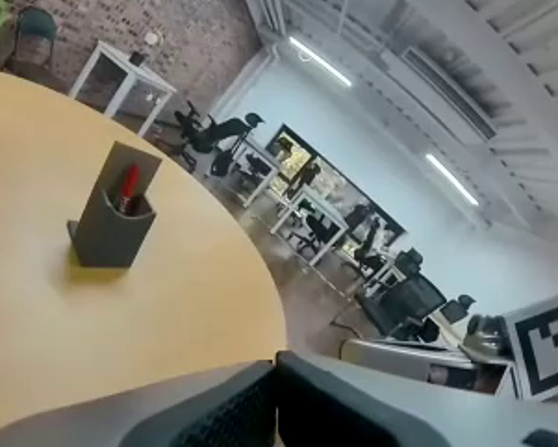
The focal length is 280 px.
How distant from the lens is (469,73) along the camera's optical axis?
240.3 centimetres

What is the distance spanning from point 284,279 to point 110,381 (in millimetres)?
2580

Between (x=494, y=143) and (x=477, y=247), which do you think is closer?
(x=494, y=143)

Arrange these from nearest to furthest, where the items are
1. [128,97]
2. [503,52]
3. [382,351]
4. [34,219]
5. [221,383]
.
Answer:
[221,383] → [382,351] → [34,219] → [503,52] → [128,97]

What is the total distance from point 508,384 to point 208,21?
4.244m

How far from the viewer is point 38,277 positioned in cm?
25.9

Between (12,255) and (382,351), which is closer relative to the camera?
(382,351)

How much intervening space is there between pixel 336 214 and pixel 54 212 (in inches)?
142.54

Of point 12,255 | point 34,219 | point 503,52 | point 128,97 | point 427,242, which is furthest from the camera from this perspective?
point 427,242

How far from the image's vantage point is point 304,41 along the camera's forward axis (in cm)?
413.4

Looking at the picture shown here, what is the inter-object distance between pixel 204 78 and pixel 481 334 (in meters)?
4.897

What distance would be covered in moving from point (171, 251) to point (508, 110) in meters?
3.483

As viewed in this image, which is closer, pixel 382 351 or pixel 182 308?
pixel 382 351

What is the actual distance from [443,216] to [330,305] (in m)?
2.878

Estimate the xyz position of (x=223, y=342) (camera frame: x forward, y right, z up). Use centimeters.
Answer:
(40.7, -8.5, -18.4)

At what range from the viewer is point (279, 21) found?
379.3 cm

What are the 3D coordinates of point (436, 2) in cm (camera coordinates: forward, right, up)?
(168.8, 124.6, 173.2)

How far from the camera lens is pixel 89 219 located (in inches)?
12.63

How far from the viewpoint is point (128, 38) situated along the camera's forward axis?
2.287 metres

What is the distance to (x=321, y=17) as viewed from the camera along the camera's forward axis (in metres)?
3.101

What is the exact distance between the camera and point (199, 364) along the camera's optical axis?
340 millimetres

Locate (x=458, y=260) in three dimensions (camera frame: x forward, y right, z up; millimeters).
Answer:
(4589, 3284, -676)

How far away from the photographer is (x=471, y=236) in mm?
4442
